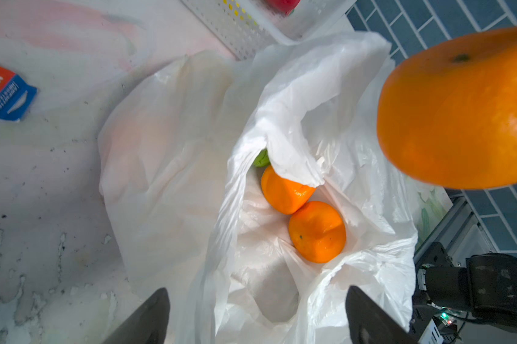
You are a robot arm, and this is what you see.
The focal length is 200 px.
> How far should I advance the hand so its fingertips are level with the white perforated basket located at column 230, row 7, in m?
0.289 metres
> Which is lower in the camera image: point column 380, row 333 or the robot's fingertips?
point column 380, row 333
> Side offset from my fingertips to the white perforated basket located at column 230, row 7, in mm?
37 millimetres left
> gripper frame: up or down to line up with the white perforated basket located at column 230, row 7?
up
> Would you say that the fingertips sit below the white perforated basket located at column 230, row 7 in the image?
yes
